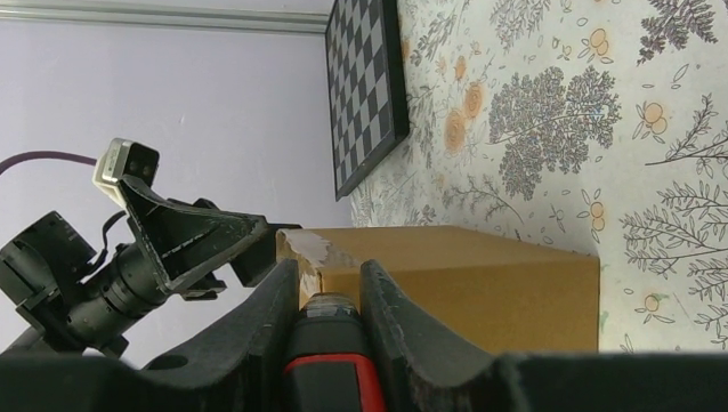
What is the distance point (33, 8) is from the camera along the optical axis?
813 mm

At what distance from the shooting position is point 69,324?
1.325 feet

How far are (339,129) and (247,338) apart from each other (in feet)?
2.373

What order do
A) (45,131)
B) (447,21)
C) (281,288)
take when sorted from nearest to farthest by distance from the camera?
1. (281,288)
2. (447,21)
3. (45,131)

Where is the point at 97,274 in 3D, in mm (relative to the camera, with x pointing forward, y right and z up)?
(412, -231, -59)

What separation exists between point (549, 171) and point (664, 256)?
9.6 cm

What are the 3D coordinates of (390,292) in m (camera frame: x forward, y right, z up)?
(0.114, 0.006, -0.020)

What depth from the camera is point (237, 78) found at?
0.903 meters

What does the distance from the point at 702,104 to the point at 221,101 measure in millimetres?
791

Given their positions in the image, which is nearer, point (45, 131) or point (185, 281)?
point (185, 281)

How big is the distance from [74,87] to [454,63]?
698 mm

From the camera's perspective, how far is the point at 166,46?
2.883 ft

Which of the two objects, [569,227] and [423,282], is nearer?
[423,282]

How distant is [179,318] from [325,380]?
2.600ft

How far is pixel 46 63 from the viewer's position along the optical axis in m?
0.818

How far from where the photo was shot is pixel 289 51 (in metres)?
0.939

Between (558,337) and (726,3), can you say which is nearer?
(726,3)

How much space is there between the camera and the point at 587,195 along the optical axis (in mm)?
296

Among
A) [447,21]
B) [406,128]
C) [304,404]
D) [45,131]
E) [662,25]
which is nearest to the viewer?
[304,404]

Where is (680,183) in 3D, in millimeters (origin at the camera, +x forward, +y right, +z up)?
(237, 146, 11)

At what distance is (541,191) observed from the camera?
0.336 meters

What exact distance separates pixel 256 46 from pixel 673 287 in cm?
84.1

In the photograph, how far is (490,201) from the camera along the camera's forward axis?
397 mm
